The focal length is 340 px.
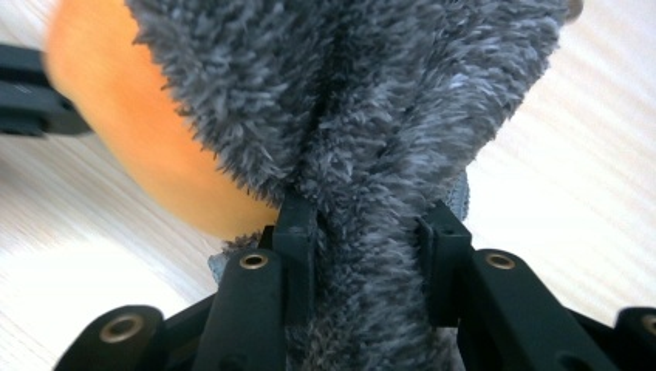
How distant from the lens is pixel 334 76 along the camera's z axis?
0.262 ft

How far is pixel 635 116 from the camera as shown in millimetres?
225

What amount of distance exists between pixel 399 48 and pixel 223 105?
40mm

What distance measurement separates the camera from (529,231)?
7.60 inches

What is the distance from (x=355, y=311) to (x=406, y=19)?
6.6 centimetres

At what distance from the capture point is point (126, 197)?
173mm

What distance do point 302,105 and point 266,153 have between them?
0.048ft

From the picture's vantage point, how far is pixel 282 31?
0.067 meters

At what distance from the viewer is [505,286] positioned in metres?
0.062

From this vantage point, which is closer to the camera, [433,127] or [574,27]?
[433,127]

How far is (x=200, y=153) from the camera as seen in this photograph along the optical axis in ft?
0.297

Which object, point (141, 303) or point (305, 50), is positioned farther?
point (141, 303)

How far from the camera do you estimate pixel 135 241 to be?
0.551 feet

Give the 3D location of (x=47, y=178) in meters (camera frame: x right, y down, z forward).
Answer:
(-0.144, -0.003, 0.171)

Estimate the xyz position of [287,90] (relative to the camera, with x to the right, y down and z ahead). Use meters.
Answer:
(-0.009, -0.021, 0.073)

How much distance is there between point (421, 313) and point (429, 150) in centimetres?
3.8

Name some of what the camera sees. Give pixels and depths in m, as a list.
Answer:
- grey furry cover (348, 99): 0.080 m

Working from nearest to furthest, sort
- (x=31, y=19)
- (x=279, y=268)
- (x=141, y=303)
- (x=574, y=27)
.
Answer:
(x=279, y=268)
(x=141, y=303)
(x=31, y=19)
(x=574, y=27)
